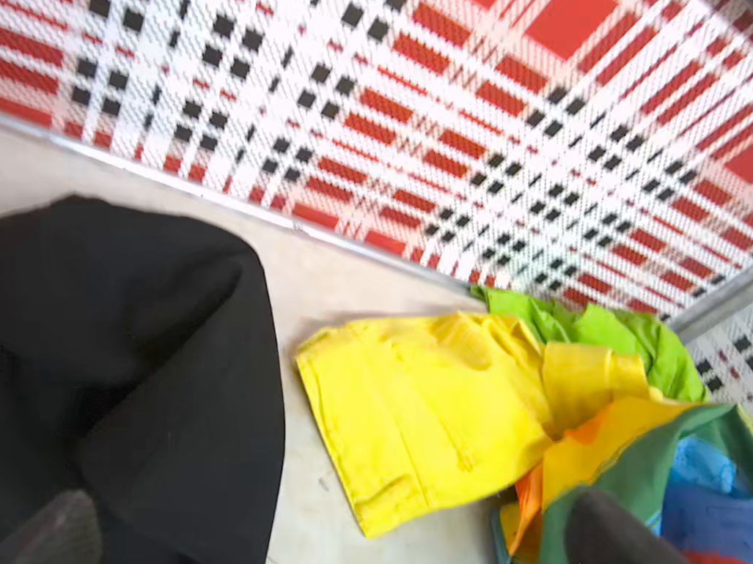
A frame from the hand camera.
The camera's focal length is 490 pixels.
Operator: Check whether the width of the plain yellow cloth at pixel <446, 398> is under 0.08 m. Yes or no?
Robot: No.
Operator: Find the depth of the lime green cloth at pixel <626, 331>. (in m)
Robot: 0.676 m.
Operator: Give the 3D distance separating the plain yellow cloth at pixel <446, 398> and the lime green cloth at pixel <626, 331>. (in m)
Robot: 0.361 m.
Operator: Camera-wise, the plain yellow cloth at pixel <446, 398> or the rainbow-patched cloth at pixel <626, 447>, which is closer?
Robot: The rainbow-patched cloth.
